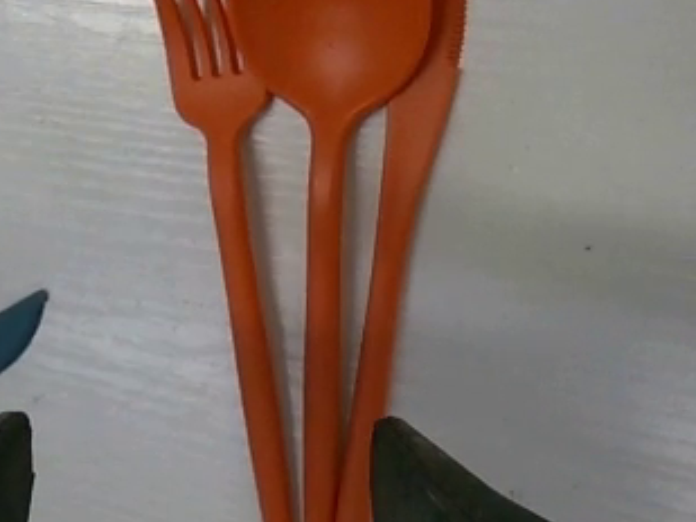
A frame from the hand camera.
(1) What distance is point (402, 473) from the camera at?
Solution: Point (402, 473) sits about 11.9cm away.
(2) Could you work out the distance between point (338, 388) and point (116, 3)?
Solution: Close to 10.1cm.
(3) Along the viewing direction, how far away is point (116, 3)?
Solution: 19.6cm or so.
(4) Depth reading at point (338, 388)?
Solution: The camera is 20.6cm from point (338, 388).
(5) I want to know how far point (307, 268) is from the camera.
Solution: Approximately 19.6cm.
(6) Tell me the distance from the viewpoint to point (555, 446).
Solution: 20.0cm.
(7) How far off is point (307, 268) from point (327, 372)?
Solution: They're about 2.4cm apart.
